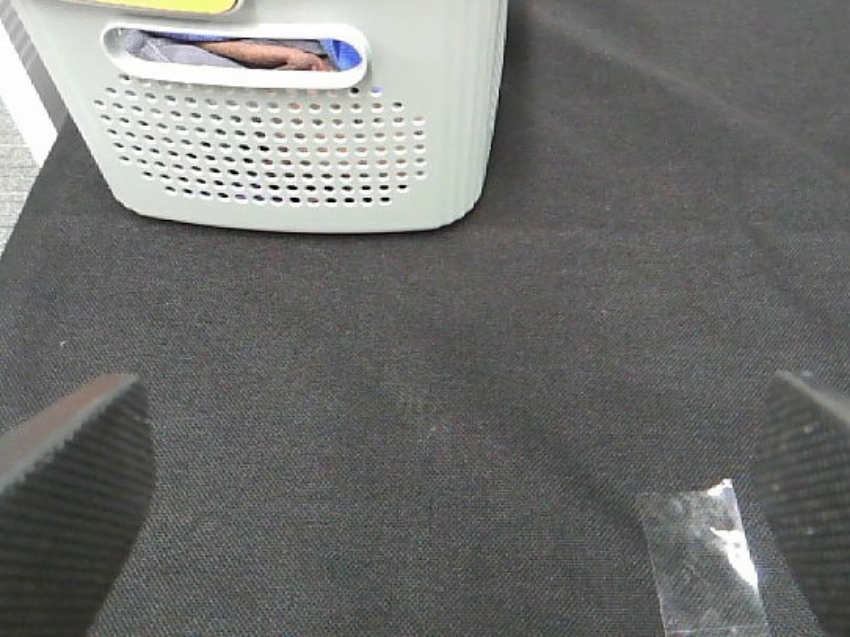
- Tell me the sideways distance I'd have to cover to line up with the brownish cloth @ (265, 54). Reply in plain English.
- About 11.5 cm left.
